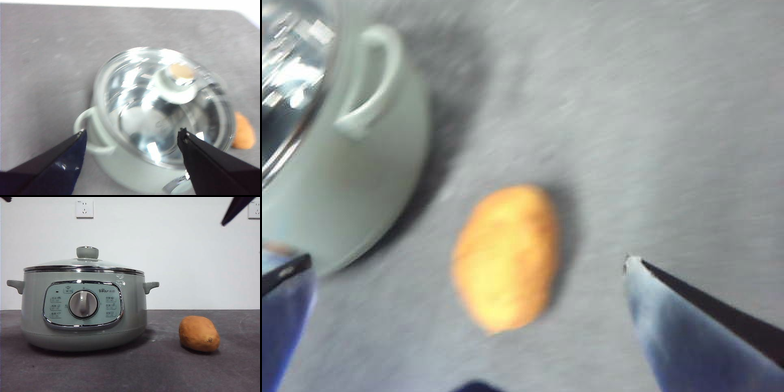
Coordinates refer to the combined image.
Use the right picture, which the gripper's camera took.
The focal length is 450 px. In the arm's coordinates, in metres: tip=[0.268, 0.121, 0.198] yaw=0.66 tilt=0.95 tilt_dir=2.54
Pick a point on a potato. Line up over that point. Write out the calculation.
Potato: pixel (508, 255)
Going straight down, the gripper lands at: (583, 357)
Gap right in the picture ≈ -0.029 m
Gap up in the picture ≈ 0.050 m
Picture right, in the arm's axes = (cos(yaw), sin(yaw)) = (cos(0.66), sin(0.66)) = (0.790, 0.613)
Picture up, in the arm's axes = (-sin(yaw), cos(yaw)) = (-0.613, 0.790)
Move = gap right · picture right + gap up · picture up = -0.029 · (0.790, 0.613) + 0.050 · (-0.613, 0.790) = (-0.054, 0.022) m
Target = tip + move = (0.268, 0.121) + (-0.054, 0.022) = (0.214, 0.143) m
Length of the move = √((-0.054)² + 0.022²) = 0.058 m
Lined up before moving (within 0.02 m)? 0.058 ≥ 0.02, so no
